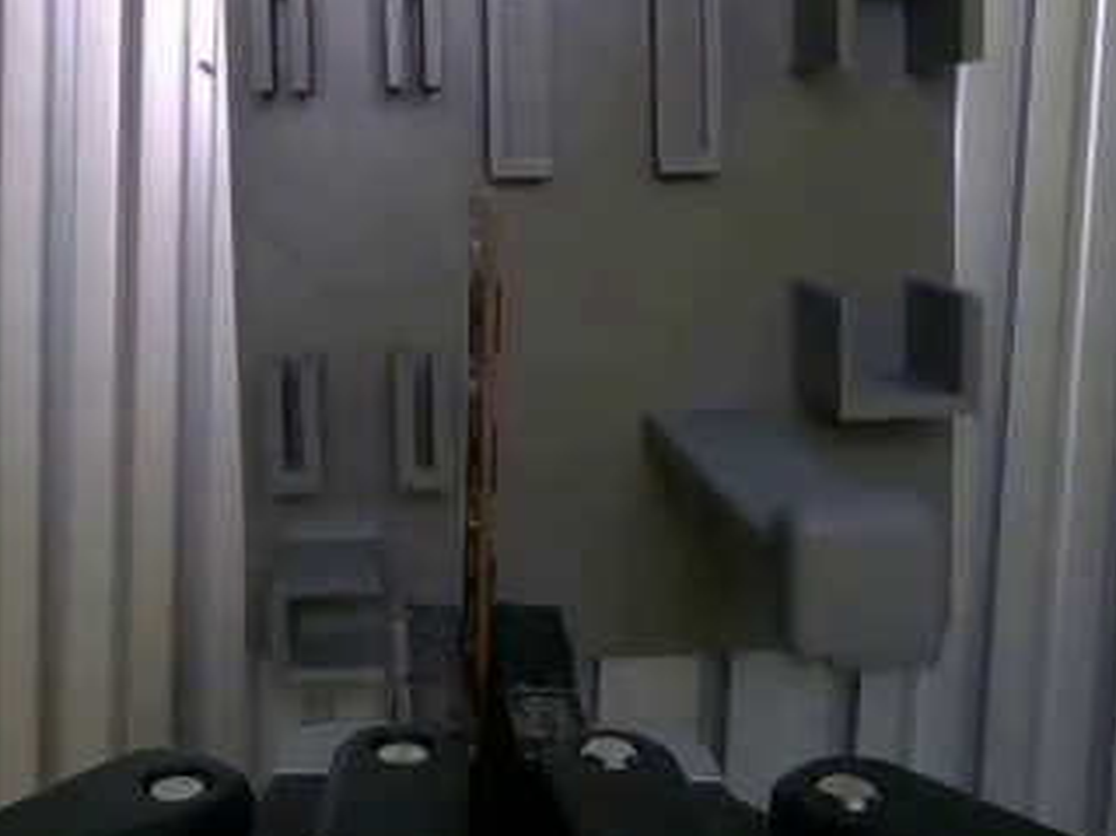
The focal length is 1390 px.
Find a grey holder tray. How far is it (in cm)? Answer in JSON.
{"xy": [694, 106], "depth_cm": 38.6}
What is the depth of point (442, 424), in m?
0.38
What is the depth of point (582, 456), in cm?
40.0
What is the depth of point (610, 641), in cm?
40.6
